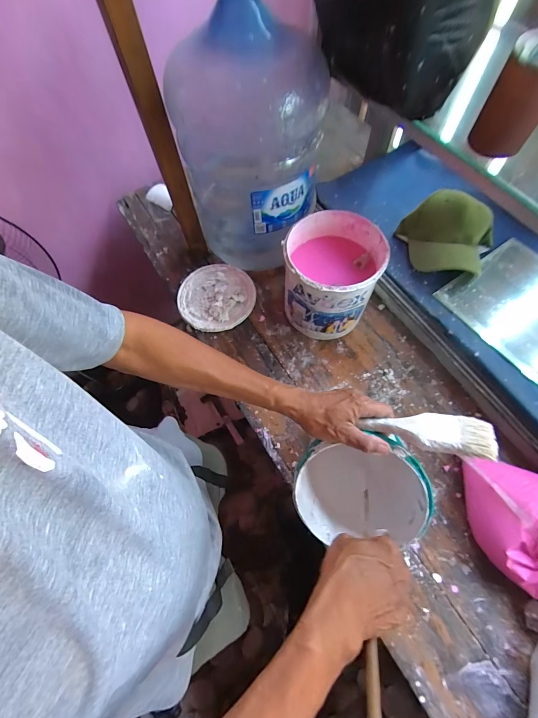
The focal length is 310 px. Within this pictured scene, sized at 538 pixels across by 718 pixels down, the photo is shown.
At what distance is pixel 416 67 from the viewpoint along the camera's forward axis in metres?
0.397

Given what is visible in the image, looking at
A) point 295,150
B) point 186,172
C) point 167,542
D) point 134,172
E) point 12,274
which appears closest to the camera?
point 12,274

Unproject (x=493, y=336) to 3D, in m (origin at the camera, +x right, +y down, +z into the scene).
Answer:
(0.848, -0.086, 1.152)

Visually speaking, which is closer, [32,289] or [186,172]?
[32,289]

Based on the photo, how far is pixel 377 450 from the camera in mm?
357

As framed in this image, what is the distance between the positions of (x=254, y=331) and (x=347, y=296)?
0.796 feet

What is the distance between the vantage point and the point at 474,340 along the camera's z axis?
607 mm

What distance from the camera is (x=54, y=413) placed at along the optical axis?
0.728ft

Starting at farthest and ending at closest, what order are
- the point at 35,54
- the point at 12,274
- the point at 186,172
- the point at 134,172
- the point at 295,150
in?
the point at 134,172 > the point at 35,54 > the point at 186,172 > the point at 295,150 > the point at 12,274

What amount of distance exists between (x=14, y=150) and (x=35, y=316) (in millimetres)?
925

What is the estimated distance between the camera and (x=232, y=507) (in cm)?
123.0

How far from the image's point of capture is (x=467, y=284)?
2.220ft

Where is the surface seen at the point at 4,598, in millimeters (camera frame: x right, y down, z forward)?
(-151, 137, 174)

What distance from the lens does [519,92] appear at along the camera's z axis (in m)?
0.368

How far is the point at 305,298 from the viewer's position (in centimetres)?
56.3

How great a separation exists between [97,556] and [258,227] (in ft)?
1.899

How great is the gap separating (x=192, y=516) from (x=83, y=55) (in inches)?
32.75

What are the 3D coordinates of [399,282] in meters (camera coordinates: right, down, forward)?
(0.290, -0.170, 0.681)

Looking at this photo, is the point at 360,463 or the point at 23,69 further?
the point at 23,69

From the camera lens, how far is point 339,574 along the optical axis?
0.280 metres

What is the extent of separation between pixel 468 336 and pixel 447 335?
4.4 cm

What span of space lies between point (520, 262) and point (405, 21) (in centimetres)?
57.3

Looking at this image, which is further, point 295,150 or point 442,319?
point 442,319
